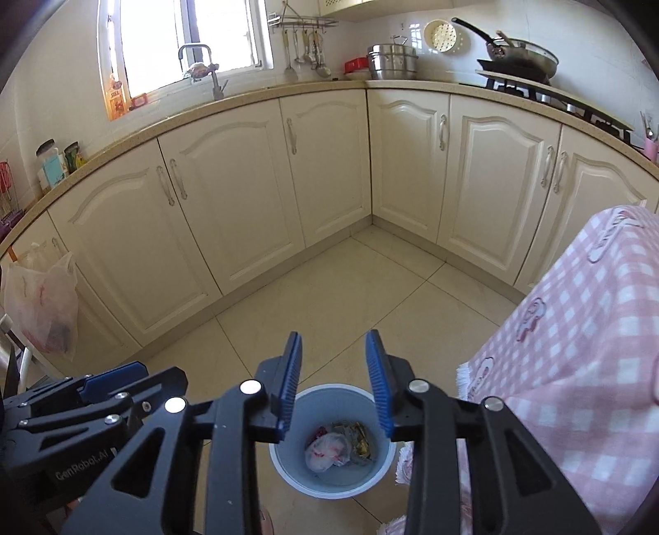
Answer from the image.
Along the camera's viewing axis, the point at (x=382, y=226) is 135.6 centimetres out.
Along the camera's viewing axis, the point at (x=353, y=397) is 50.1 centimetres out.
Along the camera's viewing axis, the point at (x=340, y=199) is 116.0 centimetres out.
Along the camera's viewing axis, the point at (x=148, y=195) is 60.5 centimetres out.
